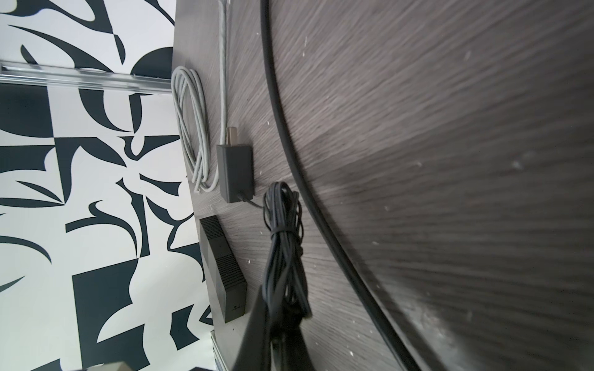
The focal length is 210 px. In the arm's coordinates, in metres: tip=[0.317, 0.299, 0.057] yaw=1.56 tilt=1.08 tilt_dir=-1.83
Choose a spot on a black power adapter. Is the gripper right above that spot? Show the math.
Black power adapter: pixel (234, 155)
Spot straight below the gripper: (346, 276)
Gap right in the image ≈ -0.110 m
Gap up in the image ≈ 0.053 m
Image right, in the arm's axes = (cos(yaw), sin(yaw)) = (cos(1.56), sin(1.56)) = (0.011, 1.000)
Image up, in the arm's axes = (-sin(yaw), cos(yaw)) = (-1.000, 0.011)
Move = gap right * image right + gap up * image up = -0.110 * (0.011, 1.000) + 0.053 * (-1.000, 0.011) = (-0.054, -0.109) m
Goal = tip + move = (0.317, 0.299) + (-0.054, -0.109) = (0.263, 0.190) m
Length of the move = sqrt((-0.054)^2 + (-0.109)^2) = 0.122 m
Lined up (within 0.02 m)? 0.122 >= 0.02, so no
